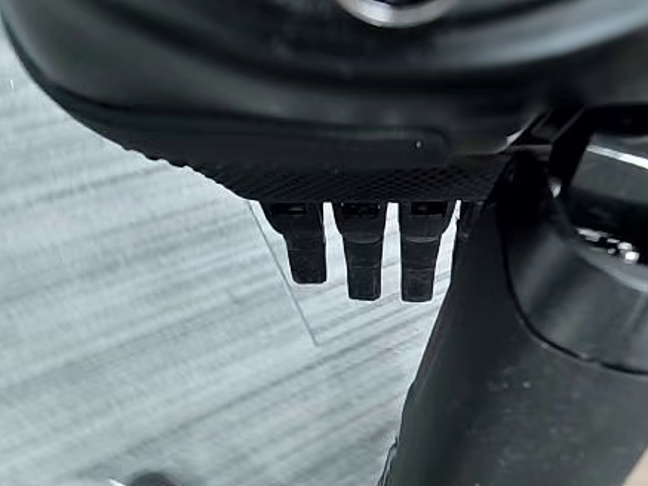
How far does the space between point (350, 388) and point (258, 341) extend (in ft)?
0.460

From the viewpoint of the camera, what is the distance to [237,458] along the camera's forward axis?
560mm

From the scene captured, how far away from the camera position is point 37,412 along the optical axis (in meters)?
0.548

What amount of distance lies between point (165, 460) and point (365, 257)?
1.657 feet

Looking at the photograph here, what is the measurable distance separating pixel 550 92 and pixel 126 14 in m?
0.045

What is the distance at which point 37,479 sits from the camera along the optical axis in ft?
1.738

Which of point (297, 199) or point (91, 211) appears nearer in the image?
point (297, 199)

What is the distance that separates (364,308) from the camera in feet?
2.101

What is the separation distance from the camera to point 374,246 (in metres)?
0.160

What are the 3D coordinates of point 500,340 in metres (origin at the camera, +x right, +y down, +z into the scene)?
(0.022, 0.012, 0.054)

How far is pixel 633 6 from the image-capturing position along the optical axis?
4.0cm

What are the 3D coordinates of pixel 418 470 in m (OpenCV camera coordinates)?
(0.015, 0.036, 0.067)

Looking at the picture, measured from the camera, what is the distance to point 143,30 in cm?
5.3

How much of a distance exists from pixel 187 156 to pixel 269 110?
0.019m

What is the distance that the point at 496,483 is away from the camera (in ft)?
0.195

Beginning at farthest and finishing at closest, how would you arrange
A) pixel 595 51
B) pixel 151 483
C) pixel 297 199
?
pixel 151 483
pixel 297 199
pixel 595 51

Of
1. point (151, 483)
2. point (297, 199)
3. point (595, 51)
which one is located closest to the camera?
point (595, 51)

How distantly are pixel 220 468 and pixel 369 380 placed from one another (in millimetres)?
217

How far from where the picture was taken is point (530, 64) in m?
0.045

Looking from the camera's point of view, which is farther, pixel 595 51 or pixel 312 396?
pixel 312 396

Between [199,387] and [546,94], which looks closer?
[546,94]

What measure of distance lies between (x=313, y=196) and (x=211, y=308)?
1.770 feet

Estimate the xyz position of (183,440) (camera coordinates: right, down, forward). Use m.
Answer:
(-0.170, 0.243, 0.559)
